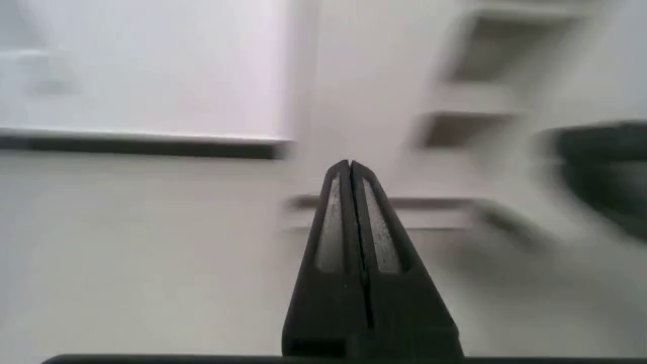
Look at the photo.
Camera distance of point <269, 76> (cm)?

76.2 centimetres.

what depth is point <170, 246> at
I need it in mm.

738 millimetres.

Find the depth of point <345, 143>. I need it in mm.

610 millimetres.

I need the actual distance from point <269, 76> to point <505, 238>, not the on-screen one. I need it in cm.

75.6 centimetres.

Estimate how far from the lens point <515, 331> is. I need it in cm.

72.8 centimetres.

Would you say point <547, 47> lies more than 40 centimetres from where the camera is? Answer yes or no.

Yes.

